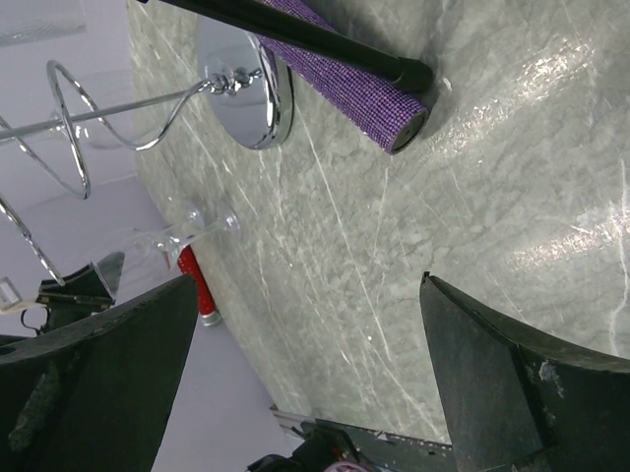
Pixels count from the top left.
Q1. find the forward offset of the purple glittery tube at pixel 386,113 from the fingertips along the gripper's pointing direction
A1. ~12.5 cm.

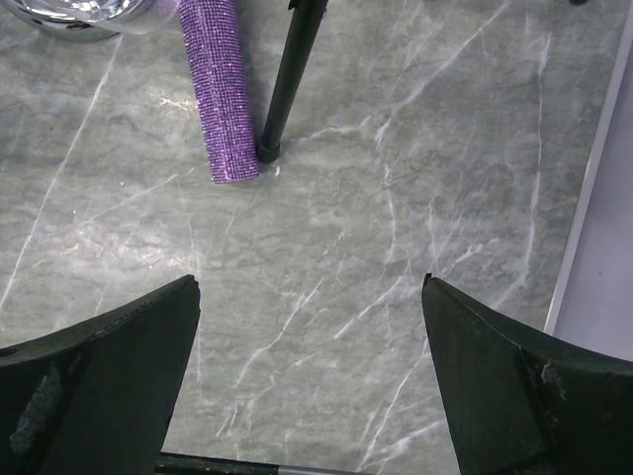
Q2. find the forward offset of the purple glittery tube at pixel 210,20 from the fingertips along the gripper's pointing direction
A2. ~20.3 cm.

